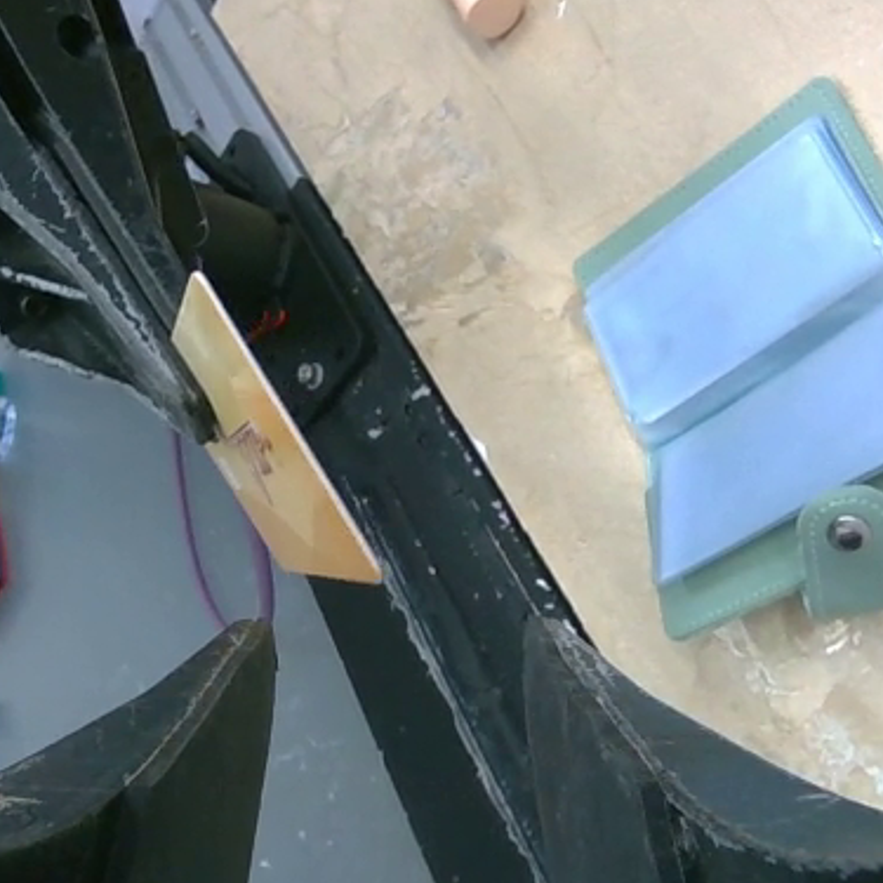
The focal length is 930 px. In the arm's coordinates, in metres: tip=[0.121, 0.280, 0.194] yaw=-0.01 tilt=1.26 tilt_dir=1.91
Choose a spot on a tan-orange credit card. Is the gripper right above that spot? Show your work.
Tan-orange credit card: at (260, 450)
Where the gripper would land: (845, 681)
Gap right in the image ~ -0.020 m
Gap up in the image ~ 0.033 m
Image right, in the arm's axes = (cos(yaw), sin(yaw)) = (cos(-0.01), sin(-0.01)) = (1.000, -0.010)
Image up, in the arm's axes = (-sin(yaw), cos(yaw)) = (0.010, 1.000)
Move = gap right * image right + gap up * image up = -0.020 * (1.000, -0.010) + 0.033 * (0.010, 1.000) = (-0.020, 0.033) m
Target = tip + move = (0.121, 0.280) + (-0.020, 0.033) = (0.101, 0.313) m
Distance to move = sqrt((-0.020)**2 + 0.033**2) = 0.039 m
Lined up (within 0.02 m)? 0.039 >= 0.02, so no
